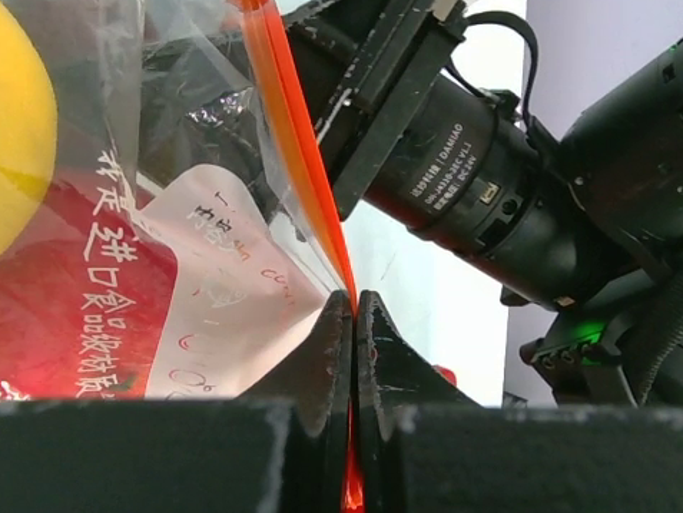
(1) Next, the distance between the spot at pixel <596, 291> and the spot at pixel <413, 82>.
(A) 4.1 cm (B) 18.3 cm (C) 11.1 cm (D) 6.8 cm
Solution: (C) 11.1 cm
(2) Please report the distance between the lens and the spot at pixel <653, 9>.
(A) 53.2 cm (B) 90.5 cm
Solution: (A) 53.2 cm
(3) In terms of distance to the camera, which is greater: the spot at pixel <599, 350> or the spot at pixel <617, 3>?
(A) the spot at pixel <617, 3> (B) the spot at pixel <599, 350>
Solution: (A) the spot at pixel <617, 3>
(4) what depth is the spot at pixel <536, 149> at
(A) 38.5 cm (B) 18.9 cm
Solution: (B) 18.9 cm
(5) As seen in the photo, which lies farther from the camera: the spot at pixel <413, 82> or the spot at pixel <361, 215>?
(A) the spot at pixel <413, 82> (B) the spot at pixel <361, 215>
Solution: (B) the spot at pixel <361, 215>
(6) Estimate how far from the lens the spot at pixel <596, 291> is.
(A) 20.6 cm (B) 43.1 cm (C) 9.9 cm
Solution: (A) 20.6 cm
